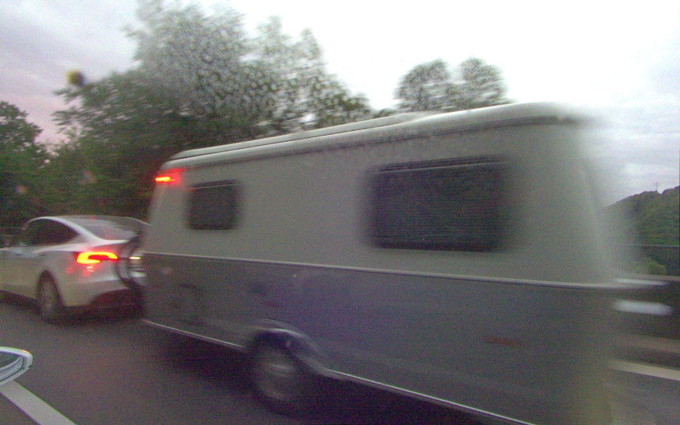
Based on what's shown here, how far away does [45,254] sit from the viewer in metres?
5.47

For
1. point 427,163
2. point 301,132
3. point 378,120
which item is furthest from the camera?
point 301,132

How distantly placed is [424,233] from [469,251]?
0.28m

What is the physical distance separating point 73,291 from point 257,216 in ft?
12.0

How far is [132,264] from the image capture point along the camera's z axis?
4.74m

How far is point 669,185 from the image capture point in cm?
156

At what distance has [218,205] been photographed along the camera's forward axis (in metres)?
3.10

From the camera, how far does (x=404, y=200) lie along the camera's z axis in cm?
218

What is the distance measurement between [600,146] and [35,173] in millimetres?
55423

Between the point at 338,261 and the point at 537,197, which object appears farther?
the point at 338,261

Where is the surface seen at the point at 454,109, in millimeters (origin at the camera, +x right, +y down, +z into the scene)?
(731, -673, 2222)

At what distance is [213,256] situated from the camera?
10.0 feet

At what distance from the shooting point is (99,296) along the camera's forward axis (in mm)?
4541

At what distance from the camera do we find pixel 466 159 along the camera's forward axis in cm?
198

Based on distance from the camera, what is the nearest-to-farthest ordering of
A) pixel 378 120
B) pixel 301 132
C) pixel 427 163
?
pixel 427 163
pixel 378 120
pixel 301 132

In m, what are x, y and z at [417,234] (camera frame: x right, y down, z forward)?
(0.47, 0.09, 2.12)

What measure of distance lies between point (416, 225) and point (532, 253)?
64 cm

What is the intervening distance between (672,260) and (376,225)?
143cm

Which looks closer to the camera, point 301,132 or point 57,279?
point 301,132

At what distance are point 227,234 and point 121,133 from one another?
89.5 feet

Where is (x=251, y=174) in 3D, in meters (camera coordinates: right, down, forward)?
(-0.74, -0.36, 2.91)

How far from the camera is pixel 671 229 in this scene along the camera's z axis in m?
1.53
